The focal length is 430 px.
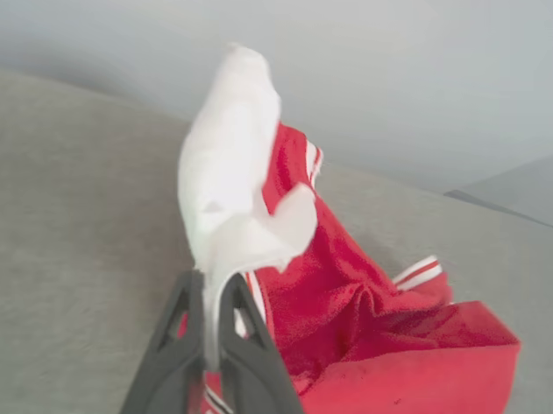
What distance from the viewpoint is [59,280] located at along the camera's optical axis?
210mm

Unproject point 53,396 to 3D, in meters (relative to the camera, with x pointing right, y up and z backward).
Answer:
(-0.106, -0.091, -0.191)

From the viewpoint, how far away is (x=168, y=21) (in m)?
0.33

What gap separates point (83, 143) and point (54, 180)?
3.1 centimetres

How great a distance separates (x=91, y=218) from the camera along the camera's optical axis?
23.3 cm

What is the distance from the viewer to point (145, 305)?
0.23m

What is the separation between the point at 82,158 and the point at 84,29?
15.1cm

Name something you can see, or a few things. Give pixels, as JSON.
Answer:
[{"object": "white cloth", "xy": [233, 162]}, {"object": "garment", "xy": [404, 381]}]

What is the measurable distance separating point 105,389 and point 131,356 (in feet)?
0.07

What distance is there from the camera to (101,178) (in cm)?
24.5

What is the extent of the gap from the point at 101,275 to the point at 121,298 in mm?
17

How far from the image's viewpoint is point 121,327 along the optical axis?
0.22 metres

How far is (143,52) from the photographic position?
1.180 feet

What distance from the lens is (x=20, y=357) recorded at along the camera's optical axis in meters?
0.19

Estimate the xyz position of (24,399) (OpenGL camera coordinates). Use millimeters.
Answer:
(-116, -90, -183)
